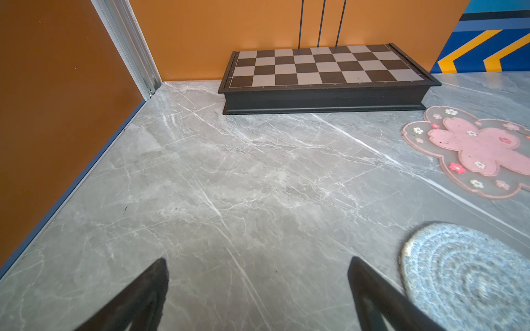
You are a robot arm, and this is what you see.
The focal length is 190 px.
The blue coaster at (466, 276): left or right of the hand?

right

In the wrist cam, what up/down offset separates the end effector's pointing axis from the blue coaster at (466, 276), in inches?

2.1 inches down

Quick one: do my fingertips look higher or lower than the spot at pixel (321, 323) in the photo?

higher

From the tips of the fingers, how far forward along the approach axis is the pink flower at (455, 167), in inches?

4.8 inches

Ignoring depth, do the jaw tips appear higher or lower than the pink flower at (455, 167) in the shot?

lower

